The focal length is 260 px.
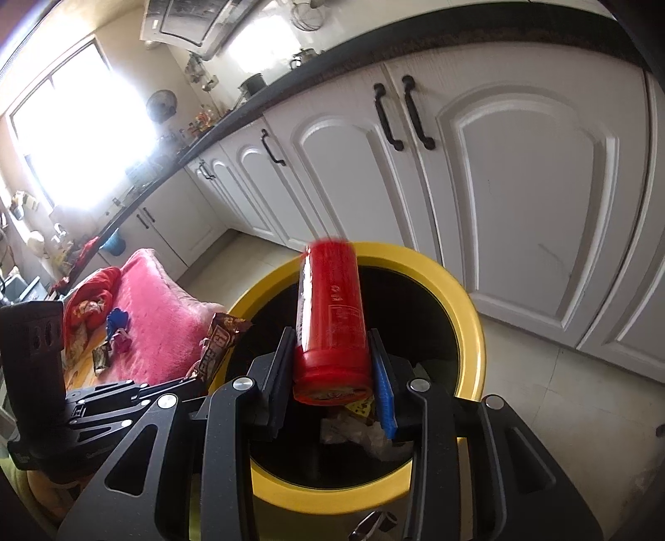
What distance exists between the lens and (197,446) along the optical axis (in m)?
0.063

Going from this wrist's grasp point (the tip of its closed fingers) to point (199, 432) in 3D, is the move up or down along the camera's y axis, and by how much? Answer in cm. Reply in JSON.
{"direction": "down", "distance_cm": 1.7}

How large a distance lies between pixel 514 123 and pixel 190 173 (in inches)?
70.00

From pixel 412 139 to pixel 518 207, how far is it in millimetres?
210

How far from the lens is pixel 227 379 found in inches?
9.71

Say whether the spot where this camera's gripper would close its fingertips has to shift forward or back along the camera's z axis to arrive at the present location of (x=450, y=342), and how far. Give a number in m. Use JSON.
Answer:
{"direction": "forward", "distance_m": 0.080}

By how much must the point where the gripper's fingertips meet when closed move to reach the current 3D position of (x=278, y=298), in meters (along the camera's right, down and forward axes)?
(-0.066, -0.005, 0.182)

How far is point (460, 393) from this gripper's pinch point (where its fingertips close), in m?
0.103

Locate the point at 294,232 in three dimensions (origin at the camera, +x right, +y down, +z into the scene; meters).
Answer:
(-0.147, -0.165, 1.036)

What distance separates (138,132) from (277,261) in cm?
178.9

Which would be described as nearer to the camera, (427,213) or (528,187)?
(528,187)

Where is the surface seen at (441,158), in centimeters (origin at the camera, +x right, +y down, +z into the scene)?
(18.2, -18.8, 36.3)

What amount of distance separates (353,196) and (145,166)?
2.053 metres

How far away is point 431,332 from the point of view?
25.0cm

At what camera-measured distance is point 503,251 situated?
39.9cm

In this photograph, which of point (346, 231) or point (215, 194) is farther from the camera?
point (215, 194)

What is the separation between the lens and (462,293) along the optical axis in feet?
0.636

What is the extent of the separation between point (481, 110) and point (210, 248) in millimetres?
1866

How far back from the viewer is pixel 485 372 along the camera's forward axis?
14.5cm

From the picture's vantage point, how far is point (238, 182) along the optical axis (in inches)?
40.93

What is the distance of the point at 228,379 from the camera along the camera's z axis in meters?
0.247

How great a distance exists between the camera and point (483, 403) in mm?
66

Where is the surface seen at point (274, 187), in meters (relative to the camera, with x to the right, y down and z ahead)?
(-0.196, -0.299, 0.844)

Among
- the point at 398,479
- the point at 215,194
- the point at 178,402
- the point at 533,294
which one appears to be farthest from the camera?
the point at 215,194

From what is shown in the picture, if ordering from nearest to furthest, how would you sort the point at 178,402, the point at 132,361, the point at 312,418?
the point at 178,402 < the point at 132,361 < the point at 312,418

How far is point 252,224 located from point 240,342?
1180 millimetres

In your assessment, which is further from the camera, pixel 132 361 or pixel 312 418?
pixel 312 418
